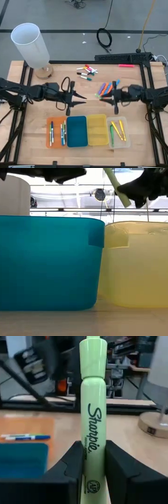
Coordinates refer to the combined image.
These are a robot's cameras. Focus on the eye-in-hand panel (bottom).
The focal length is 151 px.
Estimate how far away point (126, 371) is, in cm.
210.4
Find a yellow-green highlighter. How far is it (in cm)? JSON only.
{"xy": [92, 406], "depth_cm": 8.5}
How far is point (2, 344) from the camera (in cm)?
464.6
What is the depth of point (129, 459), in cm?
7.4
